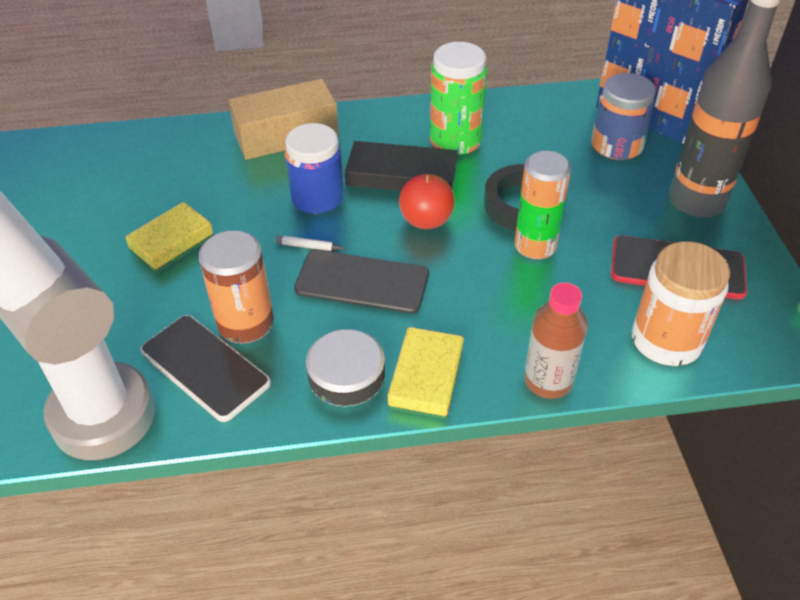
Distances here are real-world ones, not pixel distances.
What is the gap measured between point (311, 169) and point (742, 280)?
0.542 meters

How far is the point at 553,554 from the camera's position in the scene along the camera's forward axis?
173.3 centimetres

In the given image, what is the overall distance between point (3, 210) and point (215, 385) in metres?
0.329

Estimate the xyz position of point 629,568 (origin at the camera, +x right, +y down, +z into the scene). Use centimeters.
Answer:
(46.5, 54.4, 171.2)

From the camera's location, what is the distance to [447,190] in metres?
1.059

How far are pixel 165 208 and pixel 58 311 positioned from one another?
16.79 inches

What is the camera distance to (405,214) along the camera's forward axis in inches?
42.01

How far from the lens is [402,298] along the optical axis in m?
1.002

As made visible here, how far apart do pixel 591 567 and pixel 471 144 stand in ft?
3.194

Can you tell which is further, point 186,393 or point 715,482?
point 715,482

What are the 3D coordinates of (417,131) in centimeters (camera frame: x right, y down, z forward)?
(2.5, -24.5, 123.0)

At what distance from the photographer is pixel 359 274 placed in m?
1.029

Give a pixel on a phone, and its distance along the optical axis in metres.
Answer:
[362, 281], 1.021 metres

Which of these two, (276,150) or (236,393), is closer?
(236,393)

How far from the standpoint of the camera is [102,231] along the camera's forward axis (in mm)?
1095

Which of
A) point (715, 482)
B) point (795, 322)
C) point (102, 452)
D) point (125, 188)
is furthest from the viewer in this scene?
point (715, 482)

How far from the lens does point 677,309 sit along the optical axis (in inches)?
34.32

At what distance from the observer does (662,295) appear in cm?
87.4
